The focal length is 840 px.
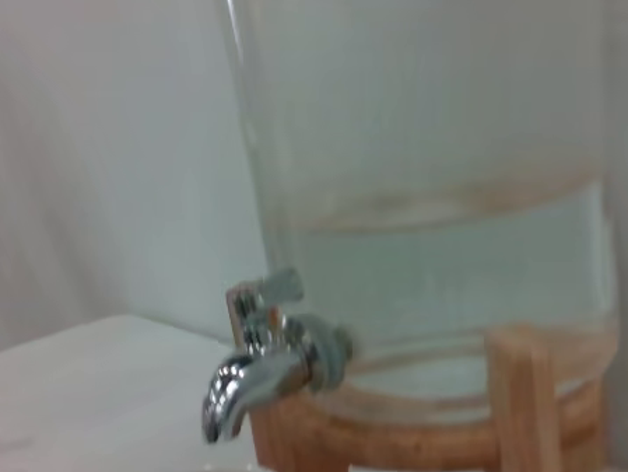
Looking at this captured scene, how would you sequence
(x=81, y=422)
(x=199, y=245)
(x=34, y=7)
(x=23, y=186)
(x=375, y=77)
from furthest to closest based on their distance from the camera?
(x=23, y=186) → (x=34, y=7) → (x=199, y=245) → (x=81, y=422) → (x=375, y=77)

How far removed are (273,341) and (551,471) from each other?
11.6cm

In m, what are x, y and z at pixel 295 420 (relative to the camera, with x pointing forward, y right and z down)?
(0.360, -0.008, 0.079)

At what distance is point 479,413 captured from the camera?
32.0cm

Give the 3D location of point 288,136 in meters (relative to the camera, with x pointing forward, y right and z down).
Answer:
(0.331, -0.010, -0.038)

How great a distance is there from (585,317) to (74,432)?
0.471 metres

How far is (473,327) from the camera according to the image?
1.082ft

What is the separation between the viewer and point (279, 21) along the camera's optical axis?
319 mm

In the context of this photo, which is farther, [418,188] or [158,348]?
[158,348]

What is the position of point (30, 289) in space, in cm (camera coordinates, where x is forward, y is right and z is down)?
(114.7, -37.4, 7.1)

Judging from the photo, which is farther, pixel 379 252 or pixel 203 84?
pixel 203 84

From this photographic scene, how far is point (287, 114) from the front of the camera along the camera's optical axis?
329mm

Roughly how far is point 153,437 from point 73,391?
0.160 metres

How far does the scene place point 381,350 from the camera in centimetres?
33.9

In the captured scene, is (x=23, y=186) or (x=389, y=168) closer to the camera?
(x=389, y=168)

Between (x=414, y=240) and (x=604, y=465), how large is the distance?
0.243m

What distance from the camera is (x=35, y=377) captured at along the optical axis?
32.67 inches

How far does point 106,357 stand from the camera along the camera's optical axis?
2.804 feet

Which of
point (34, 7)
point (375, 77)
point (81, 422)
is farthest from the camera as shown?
point (34, 7)

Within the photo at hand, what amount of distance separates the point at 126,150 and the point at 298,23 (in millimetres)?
554

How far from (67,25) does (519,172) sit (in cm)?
64.1

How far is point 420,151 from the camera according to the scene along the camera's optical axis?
0.319 meters

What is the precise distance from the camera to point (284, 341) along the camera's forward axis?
334 millimetres
